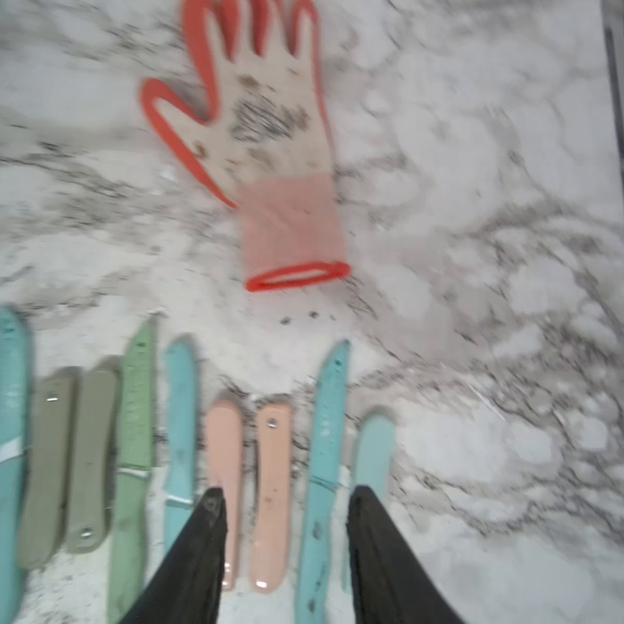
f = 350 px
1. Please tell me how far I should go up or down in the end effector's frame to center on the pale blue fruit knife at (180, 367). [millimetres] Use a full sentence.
In the gripper's own frame, the vertical correction needed to align with the pale blue fruit knife at (180, 367) is 39mm down.
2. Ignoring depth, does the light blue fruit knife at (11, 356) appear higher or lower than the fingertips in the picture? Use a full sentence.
In the picture, the light blue fruit knife at (11, 356) appears higher than the fingertips.
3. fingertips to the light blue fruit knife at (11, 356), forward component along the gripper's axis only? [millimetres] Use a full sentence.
Measured along the approach axis, the fingertips are short of the light blue fruit knife at (11, 356) by 118mm.
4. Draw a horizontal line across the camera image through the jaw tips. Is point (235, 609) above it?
No.
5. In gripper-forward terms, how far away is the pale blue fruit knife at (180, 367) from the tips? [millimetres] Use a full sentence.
Along the tool axis, the pale blue fruit knife at (180, 367) sits beyond the tool tip by 116mm.
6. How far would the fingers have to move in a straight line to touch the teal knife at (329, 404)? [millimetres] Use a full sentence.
The Euclidean distance from the gripper fingertips to the teal knife at (329, 404) is 133mm.
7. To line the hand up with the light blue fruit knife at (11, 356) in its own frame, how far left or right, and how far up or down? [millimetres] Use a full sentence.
The in-plane displacement from the gripper axis to the light blue fruit knife at (11, 356) amounts to 167mm left and 33mm down.
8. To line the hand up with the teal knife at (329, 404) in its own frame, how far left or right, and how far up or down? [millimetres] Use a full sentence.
In the gripper frame, pointing the fingers straight at the teal knife at (329, 404) calls for a shift of 31mm right and 62mm down.
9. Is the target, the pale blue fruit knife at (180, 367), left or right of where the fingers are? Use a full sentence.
In this image, the pale blue fruit knife at (180, 367) sits on the gripper's left.
